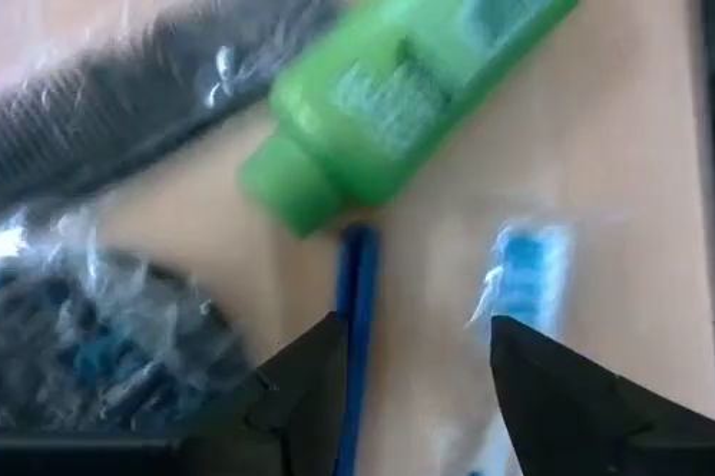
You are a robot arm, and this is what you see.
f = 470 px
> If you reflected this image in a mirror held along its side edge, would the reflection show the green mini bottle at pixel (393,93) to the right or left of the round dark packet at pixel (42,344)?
left
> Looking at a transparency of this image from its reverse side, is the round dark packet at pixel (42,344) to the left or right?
right
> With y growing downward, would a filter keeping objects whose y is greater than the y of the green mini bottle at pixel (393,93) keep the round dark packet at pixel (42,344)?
yes
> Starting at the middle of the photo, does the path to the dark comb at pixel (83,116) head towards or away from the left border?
towards
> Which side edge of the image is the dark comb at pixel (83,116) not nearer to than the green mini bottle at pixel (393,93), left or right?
right
